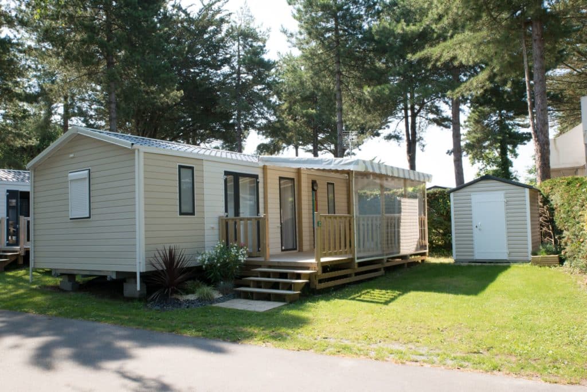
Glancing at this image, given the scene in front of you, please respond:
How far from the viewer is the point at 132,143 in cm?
855

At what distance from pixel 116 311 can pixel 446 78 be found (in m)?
15.6

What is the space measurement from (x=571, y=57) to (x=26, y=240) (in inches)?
857

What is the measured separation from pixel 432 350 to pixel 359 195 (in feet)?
16.3

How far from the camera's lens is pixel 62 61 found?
1658cm

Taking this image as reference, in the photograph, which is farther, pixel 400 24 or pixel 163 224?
pixel 400 24

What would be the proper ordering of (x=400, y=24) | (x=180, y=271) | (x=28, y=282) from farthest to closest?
(x=400, y=24), (x=28, y=282), (x=180, y=271)

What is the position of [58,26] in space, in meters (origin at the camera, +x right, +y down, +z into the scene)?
(-8.01, -5.77, 15.80)

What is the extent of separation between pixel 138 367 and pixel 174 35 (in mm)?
18487

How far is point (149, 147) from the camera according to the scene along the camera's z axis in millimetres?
8625

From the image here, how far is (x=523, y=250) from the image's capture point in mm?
12141

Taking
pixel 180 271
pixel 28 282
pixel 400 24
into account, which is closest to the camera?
pixel 180 271

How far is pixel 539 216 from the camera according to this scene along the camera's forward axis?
42.9ft

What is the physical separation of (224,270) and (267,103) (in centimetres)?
1481

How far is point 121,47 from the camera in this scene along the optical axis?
1631cm

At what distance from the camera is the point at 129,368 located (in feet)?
15.9

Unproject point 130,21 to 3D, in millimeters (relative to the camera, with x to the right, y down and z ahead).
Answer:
(-5835, -6235, 16562)

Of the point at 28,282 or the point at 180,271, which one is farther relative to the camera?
the point at 28,282

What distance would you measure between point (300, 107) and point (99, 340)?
18.6 meters

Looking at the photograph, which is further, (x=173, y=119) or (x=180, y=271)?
(x=173, y=119)

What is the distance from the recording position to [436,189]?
1597cm

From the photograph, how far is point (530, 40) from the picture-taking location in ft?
47.1

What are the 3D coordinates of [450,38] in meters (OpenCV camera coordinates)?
(5.79, -5.80, 17.05)
